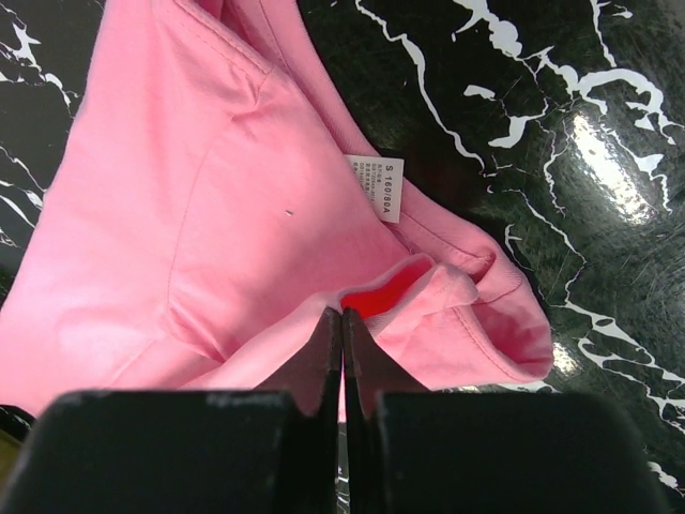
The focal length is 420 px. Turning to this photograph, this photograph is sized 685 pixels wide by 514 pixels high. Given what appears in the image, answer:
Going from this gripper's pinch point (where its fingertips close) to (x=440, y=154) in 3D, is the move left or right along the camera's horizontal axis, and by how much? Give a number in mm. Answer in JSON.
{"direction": "right", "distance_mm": 41}

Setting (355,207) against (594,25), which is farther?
(355,207)

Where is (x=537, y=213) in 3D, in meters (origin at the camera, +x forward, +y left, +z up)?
(0.179, -0.082, 0.021)

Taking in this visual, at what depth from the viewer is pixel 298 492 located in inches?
1.87

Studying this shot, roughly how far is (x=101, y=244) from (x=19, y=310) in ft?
0.567

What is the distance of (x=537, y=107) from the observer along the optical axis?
0.155 meters

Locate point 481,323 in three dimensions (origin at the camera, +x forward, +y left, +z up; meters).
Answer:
(0.208, -0.067, -0.031)

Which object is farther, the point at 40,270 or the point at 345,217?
the point at 40,270

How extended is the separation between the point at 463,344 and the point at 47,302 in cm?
34.6

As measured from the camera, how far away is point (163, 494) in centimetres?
2.9

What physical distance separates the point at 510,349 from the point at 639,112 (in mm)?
115

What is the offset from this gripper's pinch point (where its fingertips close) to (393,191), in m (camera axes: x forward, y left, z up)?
(0.038, -0.023, 0.051)

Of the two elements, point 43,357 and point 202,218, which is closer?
point 202,218

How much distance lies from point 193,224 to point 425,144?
5.47 inches

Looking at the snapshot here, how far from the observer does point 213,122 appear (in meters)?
0.192

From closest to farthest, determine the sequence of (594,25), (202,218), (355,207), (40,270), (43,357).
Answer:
(594,25) < (355,207) < (202,218) < (40,270) < (43,357)

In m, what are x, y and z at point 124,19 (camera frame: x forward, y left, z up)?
(0.180, 0.097, 0.105)

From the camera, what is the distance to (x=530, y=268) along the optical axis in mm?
196

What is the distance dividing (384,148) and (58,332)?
14.29 inches

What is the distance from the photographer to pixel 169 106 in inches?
7.69

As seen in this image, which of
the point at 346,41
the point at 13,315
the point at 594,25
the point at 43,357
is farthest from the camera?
the point at 43,357

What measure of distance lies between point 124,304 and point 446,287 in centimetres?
24.7

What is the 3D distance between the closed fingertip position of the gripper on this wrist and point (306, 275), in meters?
0.088

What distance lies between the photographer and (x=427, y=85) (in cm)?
16.2

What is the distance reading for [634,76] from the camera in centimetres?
14.0

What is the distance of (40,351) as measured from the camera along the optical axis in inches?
16.45

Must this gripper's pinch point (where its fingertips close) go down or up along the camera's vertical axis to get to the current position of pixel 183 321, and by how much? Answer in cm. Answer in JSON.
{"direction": "down", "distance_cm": 2.3}
